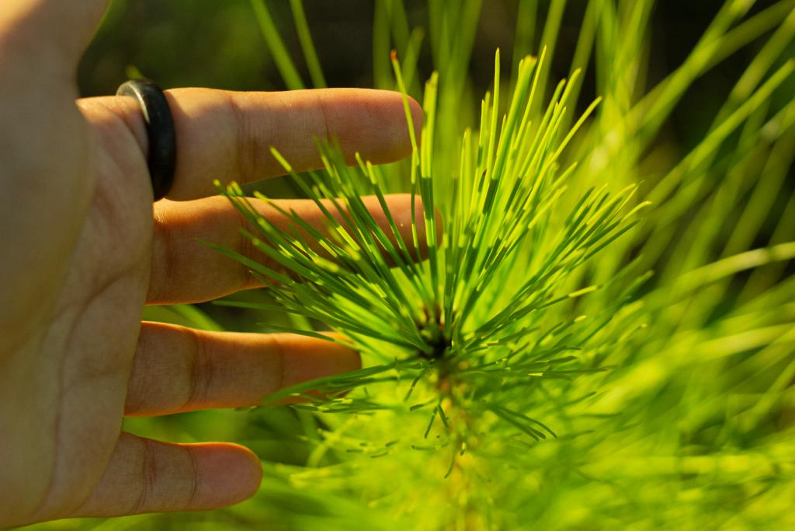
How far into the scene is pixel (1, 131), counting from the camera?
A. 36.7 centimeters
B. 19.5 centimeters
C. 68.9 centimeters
B

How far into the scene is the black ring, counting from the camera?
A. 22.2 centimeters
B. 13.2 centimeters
A

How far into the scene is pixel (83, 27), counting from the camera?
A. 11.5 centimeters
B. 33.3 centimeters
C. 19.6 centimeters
C

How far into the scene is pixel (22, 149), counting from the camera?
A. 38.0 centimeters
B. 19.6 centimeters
B

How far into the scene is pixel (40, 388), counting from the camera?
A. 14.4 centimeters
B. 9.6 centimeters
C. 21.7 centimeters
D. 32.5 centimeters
C

